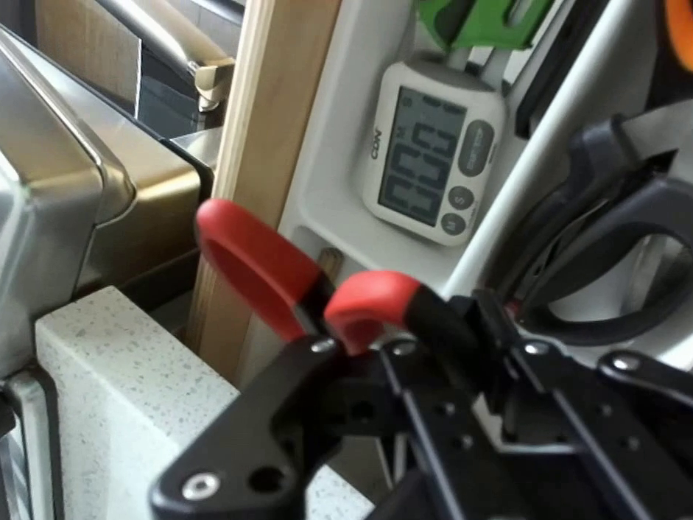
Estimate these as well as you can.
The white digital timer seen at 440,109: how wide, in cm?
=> 6.2 cm
